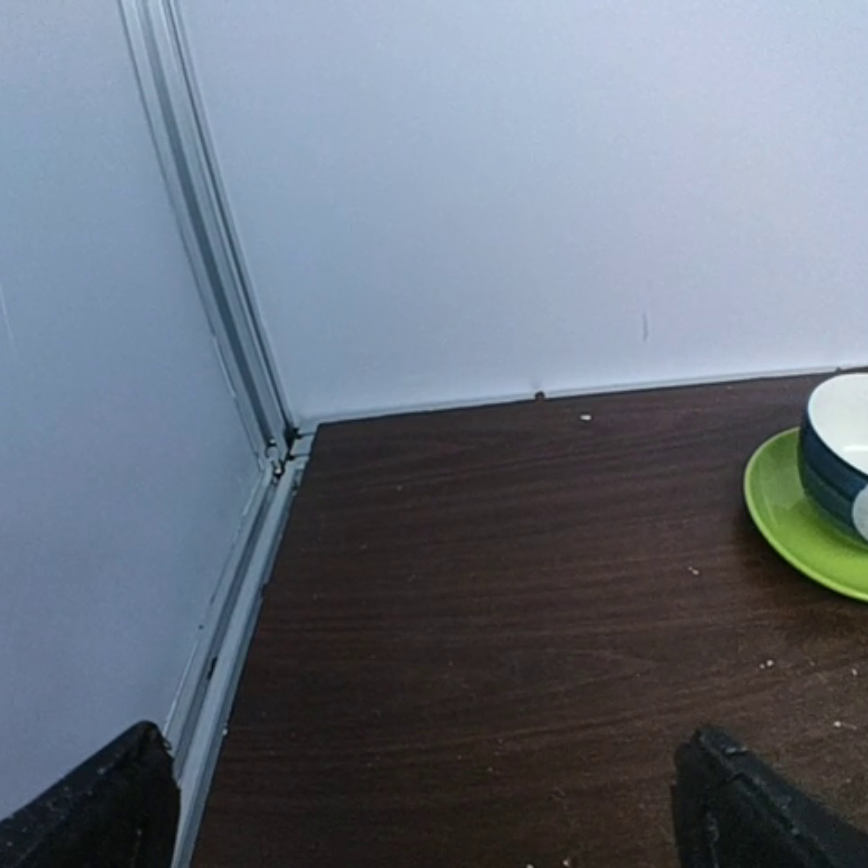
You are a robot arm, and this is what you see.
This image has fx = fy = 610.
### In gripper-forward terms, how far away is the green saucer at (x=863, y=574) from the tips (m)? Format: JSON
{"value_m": 0.142}

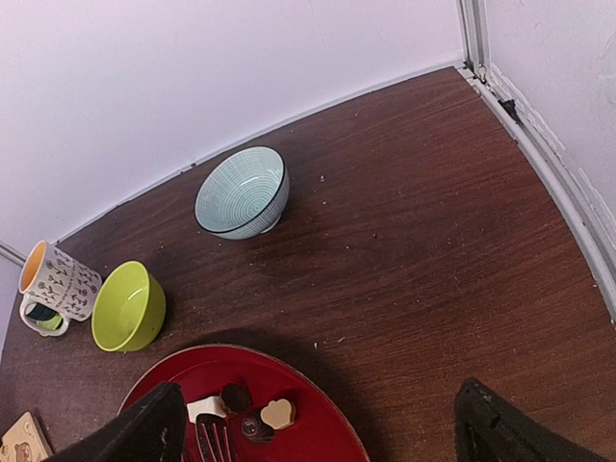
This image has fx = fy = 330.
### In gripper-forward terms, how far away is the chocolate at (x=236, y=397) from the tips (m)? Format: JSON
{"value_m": 0.112}

